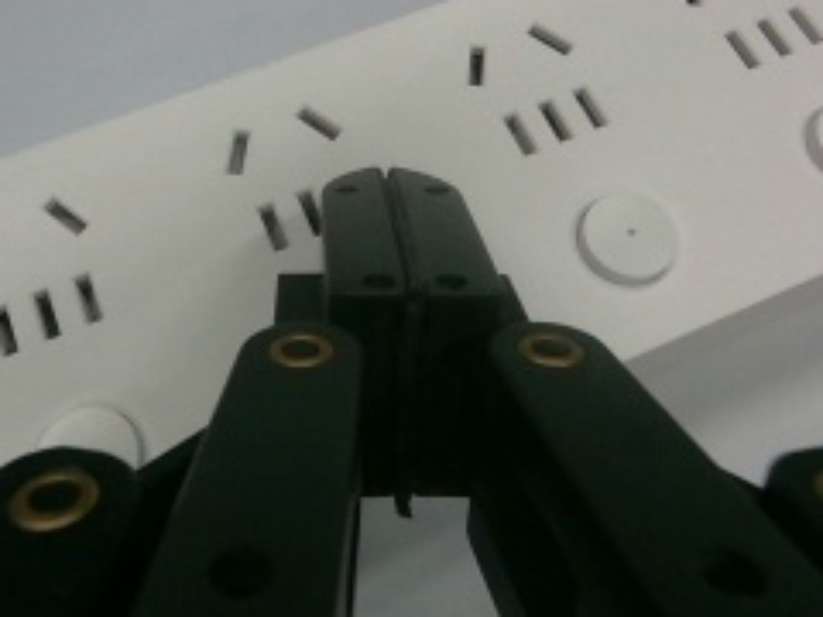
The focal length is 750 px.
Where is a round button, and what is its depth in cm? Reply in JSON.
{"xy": [629, 227], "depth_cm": 11.3}
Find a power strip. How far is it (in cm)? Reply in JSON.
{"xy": [714, 107], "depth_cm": 12.2}
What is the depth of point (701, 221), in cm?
11.5
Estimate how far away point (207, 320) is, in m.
0.11
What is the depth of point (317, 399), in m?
0.07
